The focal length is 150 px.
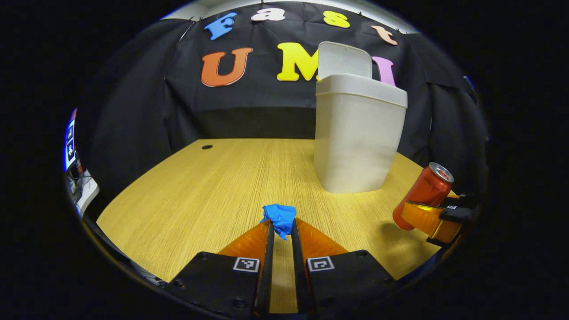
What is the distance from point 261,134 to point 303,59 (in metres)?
0.500

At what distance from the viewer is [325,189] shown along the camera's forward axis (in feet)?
1.051

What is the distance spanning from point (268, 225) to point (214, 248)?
0.125m

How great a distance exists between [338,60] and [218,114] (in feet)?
1.912

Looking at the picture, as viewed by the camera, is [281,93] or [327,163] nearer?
[327,163]

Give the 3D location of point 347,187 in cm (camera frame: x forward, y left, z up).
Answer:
(30.2, -14.5, -7.1)

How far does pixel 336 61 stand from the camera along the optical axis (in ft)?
0.979

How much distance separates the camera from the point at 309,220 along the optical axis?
0.765ft

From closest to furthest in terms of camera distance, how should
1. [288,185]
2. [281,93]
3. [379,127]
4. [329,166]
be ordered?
[379,127], [329,166], [288,185], [281,93]

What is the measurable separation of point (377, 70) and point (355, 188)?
0.800 metres

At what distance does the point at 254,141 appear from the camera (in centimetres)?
64.6

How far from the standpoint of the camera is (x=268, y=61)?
545mm

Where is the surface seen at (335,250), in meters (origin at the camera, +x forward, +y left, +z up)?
(0.078, -0.037, -0.073)

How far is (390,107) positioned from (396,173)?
1.039ft

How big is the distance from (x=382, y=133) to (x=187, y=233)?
16.64 inches

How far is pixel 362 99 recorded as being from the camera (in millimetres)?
207

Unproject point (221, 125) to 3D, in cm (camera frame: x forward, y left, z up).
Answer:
(64.5, 31.4, 19.7)

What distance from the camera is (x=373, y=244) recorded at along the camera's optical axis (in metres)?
0.167

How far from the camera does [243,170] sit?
1.330 feet

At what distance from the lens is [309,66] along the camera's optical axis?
0.568 metres

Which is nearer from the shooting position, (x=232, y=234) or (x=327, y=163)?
(x=232, y=234)

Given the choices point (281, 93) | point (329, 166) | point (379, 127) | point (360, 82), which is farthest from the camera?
point (281, 93)
